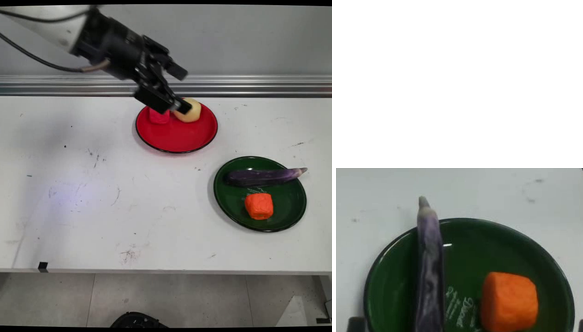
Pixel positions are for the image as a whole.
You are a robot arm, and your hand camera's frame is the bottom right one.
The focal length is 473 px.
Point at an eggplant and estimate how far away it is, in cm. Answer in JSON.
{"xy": [427, 283], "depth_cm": 51.0}
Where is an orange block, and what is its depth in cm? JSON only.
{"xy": [510, 302], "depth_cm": 47.4}
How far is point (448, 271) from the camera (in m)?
0.56
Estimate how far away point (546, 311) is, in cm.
51.4
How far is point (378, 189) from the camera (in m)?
0.66
